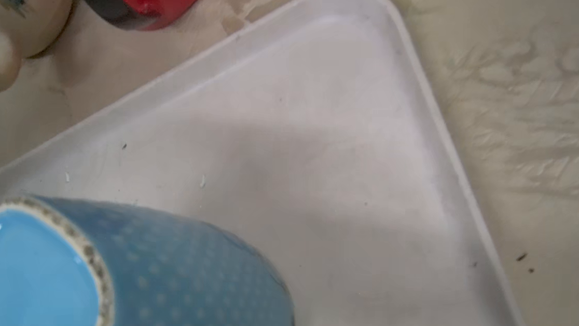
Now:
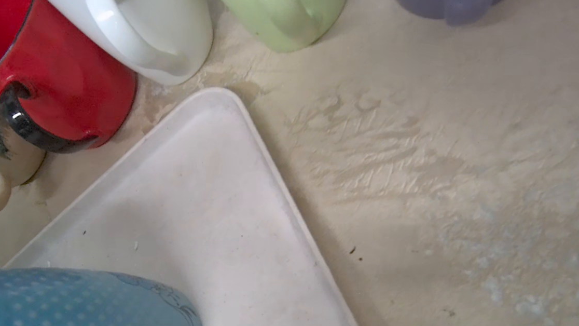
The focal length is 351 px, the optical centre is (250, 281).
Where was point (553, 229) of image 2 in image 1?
out of view
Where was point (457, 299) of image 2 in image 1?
out of view
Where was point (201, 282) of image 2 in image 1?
[297, 251]
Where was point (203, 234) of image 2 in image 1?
[306, 188]
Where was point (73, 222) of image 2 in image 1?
[109, 129]
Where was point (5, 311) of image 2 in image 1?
[127, 289]
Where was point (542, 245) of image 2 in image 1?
out of view
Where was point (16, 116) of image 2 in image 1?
out of view
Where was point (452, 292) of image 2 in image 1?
out of view
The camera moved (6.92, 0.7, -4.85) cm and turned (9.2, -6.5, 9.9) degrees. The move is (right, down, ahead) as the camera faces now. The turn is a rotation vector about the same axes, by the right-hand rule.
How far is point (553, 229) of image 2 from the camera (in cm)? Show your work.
In image 1: out of view, so can't triangulate
Depth ≈ 14.0 cm
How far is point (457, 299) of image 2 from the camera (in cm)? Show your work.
In image 1: out of view, so can't triangulate
Depth ≈ 15.0 cm
